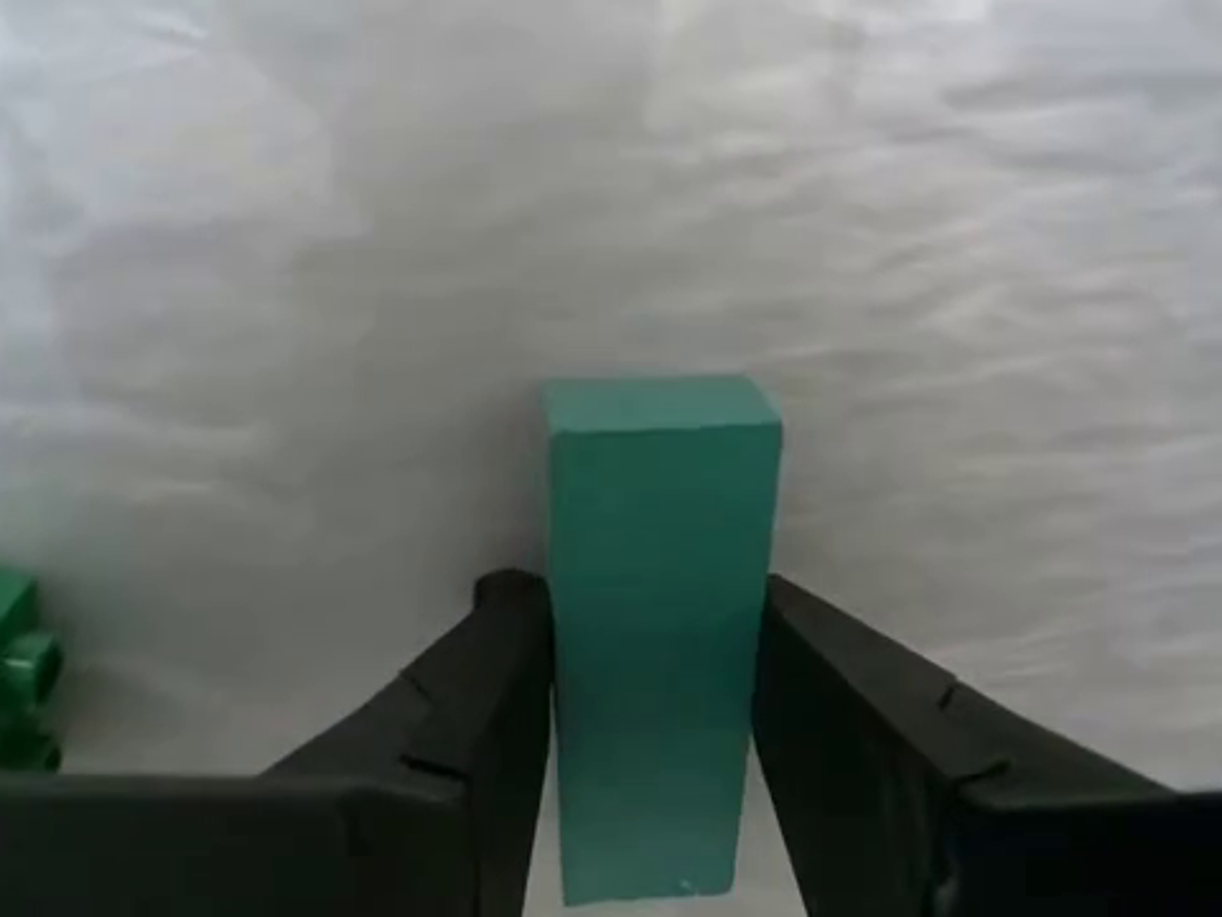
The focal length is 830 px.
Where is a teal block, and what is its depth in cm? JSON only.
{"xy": [665, 444], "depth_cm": 8.2}
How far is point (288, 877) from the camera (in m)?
0.036
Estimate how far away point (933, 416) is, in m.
0.105
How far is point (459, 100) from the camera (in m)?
0.084
